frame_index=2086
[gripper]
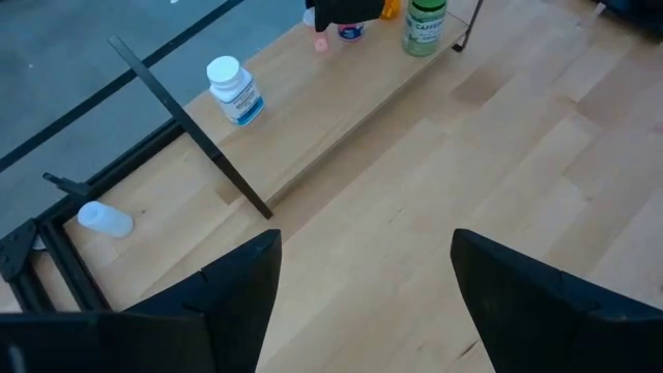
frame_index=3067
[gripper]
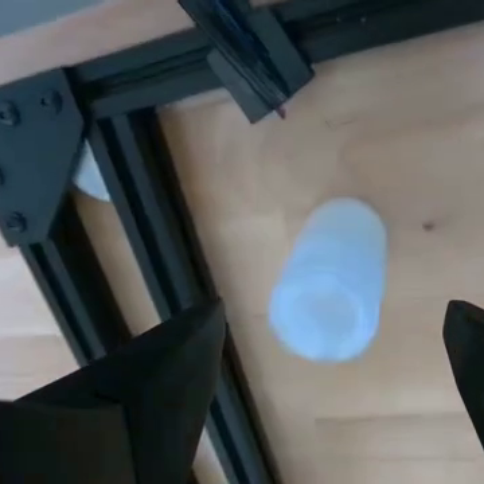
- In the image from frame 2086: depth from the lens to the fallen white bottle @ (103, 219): 41.3cm
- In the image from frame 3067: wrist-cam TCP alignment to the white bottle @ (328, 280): 0.2cm left, then 0.7cm up
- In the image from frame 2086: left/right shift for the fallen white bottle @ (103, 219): 29.7cm left
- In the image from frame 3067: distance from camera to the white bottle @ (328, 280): 11.7cm
